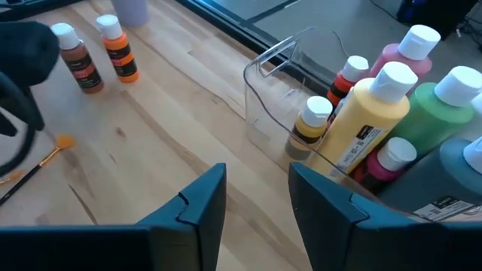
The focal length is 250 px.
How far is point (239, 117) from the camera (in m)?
0.368
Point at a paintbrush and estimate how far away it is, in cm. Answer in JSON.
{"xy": [65, 142], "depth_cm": 32.3}
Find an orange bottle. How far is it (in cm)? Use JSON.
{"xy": [114, 37], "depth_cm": 33.4}
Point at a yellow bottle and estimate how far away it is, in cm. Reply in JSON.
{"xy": [375, 108], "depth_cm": 20.6}
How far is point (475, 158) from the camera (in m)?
0.170
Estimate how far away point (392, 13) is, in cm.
225.9
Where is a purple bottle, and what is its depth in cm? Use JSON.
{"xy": [129, 19], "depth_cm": 47.2}
